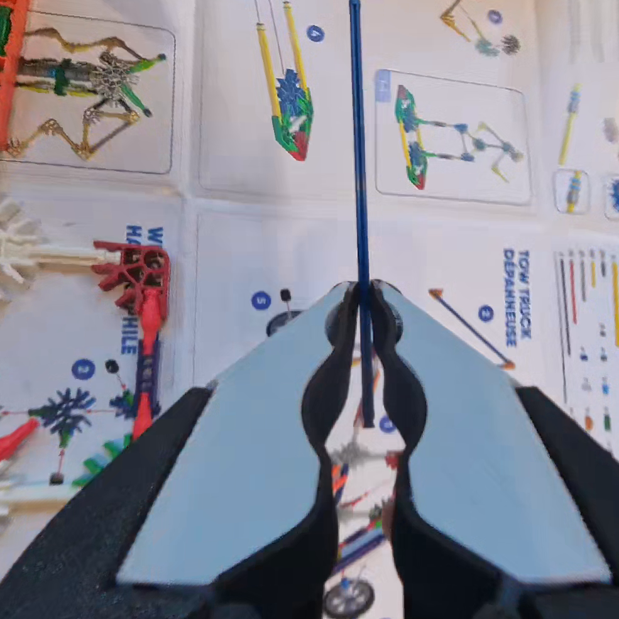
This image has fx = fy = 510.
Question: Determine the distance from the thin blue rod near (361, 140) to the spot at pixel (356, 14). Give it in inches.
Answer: Best guess: 2.1in.

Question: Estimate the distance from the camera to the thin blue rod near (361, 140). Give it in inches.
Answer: Estimated at 6.3in.

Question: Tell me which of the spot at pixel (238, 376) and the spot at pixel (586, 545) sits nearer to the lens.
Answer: The spot at pixel (586, 545) is closer to the camera.

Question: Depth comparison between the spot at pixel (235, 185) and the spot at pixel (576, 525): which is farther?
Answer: The spot at pixel (235, 185).

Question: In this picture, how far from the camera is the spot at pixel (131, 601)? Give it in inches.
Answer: 2.4in from the camera.

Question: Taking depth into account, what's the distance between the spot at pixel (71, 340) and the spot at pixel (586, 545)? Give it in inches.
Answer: It comes to 6.4in.

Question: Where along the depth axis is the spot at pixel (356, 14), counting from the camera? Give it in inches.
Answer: I'd estimate 7.1in.

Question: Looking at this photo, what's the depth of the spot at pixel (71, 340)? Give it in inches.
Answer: The camera is 7.0in from the spot at pixel (71, 340).

